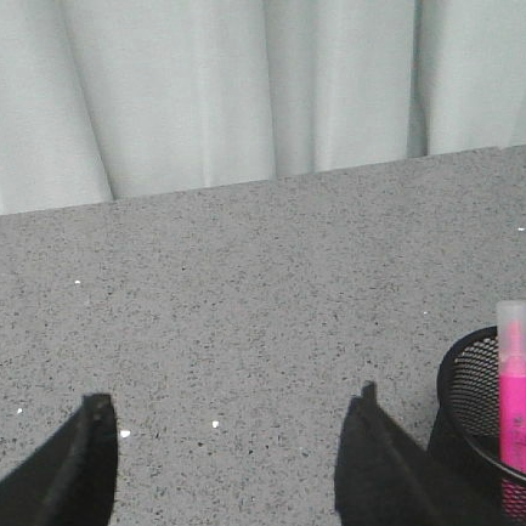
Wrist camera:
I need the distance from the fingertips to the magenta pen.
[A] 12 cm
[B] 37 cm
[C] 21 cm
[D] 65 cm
[C]
